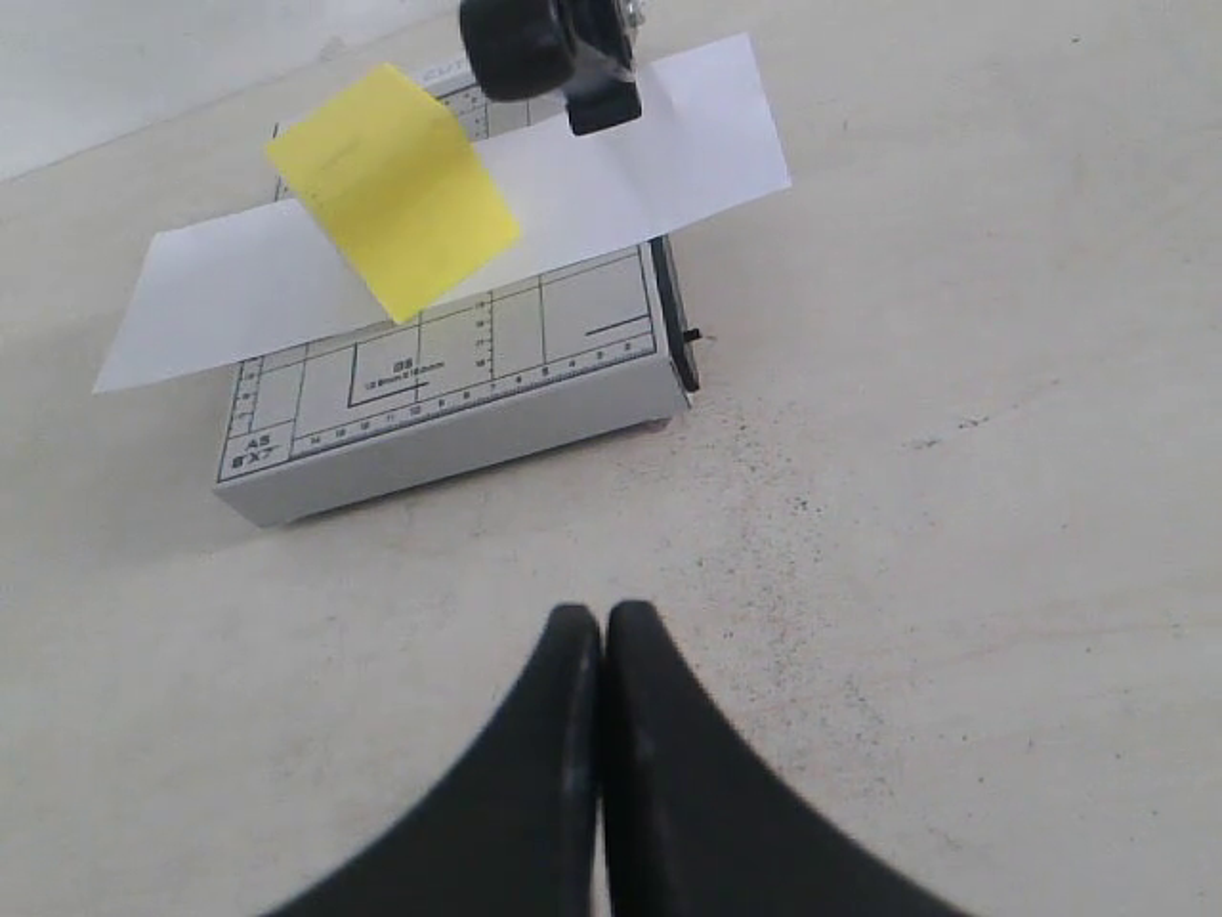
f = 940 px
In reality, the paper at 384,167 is 0.061 meters wide.
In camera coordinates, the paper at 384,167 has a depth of 0.332 meters.
